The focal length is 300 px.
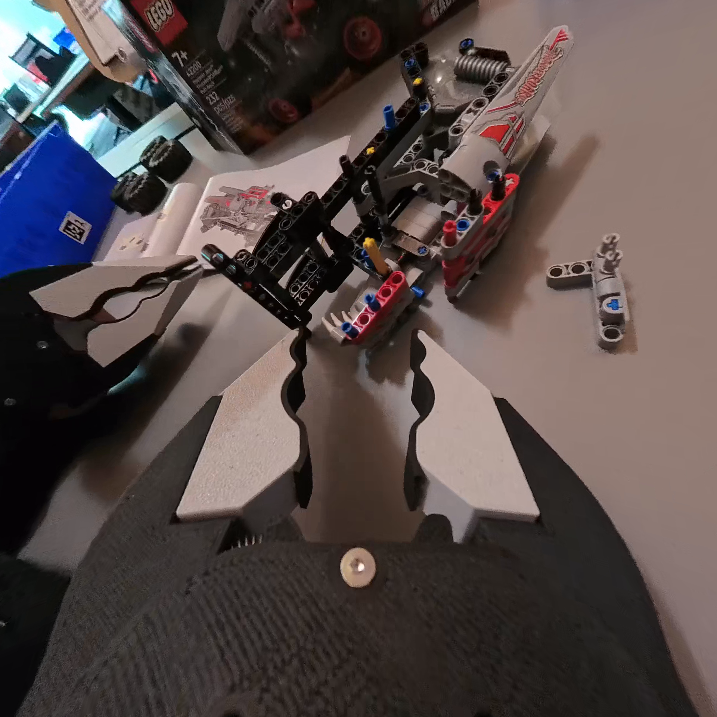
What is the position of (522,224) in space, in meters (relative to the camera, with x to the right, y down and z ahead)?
(0.088, -0.072, 0.161)

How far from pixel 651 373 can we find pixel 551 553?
100 millimetres

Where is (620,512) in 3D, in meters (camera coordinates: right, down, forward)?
(0.090, 0.053, 0.103)

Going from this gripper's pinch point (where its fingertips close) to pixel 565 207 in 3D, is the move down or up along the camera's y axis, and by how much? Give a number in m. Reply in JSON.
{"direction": "up", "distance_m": 0.063}

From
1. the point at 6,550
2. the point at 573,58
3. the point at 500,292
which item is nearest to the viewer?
the point at 500,292

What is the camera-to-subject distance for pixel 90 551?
0.180ft

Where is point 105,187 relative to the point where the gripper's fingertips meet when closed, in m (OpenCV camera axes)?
(-0.421, -0.270, 0.348)

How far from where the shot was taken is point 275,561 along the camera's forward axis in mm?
50

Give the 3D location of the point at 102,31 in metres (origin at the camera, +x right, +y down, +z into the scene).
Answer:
(-0.310, -0.396, 0.364)

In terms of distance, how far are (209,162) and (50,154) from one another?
9.87 inches

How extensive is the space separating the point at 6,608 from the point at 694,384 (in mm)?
375

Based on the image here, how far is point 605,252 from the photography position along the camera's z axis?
0.390 ft

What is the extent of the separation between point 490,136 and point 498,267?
5.9cm

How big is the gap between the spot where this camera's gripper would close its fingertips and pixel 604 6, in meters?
0.267

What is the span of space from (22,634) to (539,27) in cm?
51.5

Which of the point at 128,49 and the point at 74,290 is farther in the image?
the point at 128,49

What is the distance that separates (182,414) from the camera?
227 millimetres

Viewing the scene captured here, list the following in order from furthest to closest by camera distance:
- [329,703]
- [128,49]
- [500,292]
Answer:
[128,49], [500,292], [329,703]

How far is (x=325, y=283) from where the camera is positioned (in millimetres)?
163

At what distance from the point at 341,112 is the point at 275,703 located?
0.381 metres

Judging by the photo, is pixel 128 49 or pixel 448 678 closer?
pixel 448 678

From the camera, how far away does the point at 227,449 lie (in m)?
0.074

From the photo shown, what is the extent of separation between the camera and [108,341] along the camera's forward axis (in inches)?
8.52

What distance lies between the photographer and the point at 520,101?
125 millimetres

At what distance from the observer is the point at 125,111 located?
1878mm

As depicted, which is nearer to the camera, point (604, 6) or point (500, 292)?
point (500, 292)

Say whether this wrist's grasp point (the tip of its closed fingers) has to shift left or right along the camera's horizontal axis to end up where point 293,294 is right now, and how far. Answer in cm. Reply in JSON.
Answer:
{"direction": "left", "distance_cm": 3.4}
